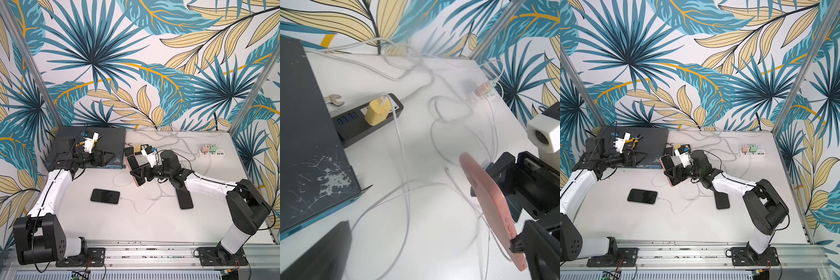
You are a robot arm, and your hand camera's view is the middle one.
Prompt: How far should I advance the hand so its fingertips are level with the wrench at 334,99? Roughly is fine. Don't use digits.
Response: eleven inches

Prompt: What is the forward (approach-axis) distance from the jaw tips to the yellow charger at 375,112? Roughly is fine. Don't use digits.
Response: nine inches

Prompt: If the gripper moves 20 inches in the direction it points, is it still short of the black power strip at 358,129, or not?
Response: no

